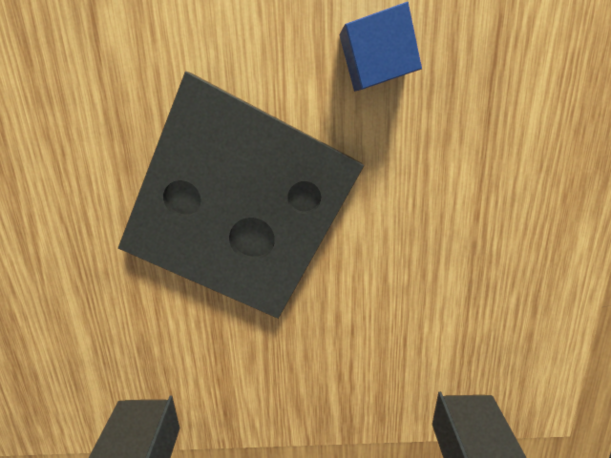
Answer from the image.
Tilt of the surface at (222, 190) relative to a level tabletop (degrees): 0°
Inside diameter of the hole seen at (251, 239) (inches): 1 in
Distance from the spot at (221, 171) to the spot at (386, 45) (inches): 4 in
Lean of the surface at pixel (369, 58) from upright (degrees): 90°
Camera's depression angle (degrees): 71°
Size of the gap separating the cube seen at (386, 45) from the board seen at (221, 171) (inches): 1 in
